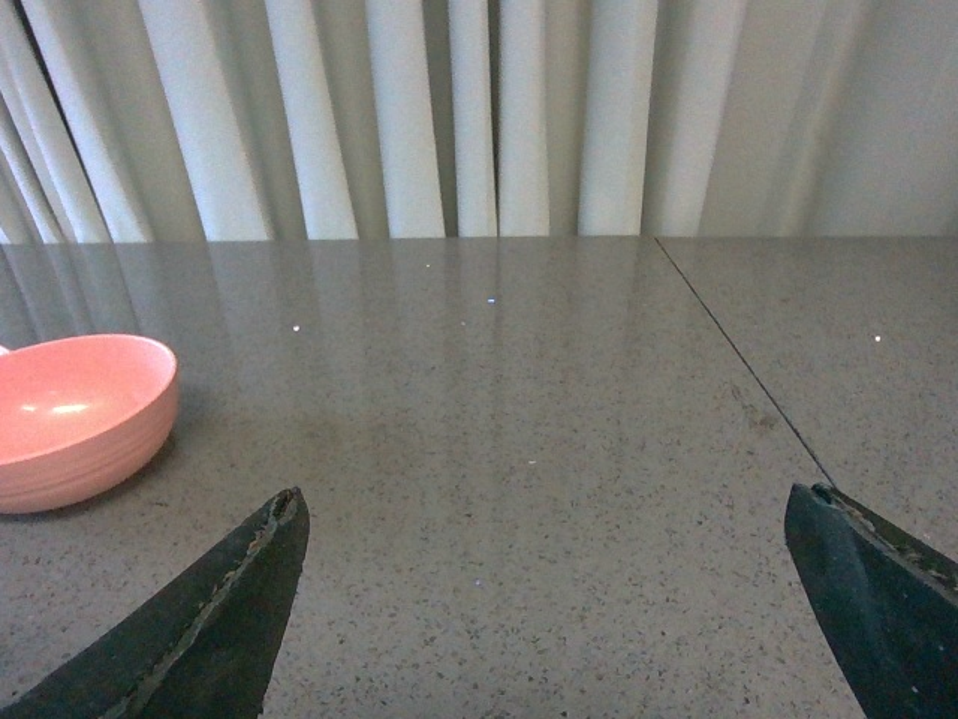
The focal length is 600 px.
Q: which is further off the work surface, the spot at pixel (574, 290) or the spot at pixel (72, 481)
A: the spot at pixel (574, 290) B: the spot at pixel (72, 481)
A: B: the spot at pixel (72, 481)
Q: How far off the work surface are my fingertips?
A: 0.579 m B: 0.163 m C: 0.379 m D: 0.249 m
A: B: 0.163 m
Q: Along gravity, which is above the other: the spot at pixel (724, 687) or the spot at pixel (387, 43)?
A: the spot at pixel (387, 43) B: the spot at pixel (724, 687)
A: A: the spot at pixel (387, 43)
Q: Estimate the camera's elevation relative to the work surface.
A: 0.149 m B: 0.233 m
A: B: 0.233 m
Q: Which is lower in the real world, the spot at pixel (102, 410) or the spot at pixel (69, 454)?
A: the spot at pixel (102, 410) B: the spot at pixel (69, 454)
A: A: the spot at pixel (102, 410)
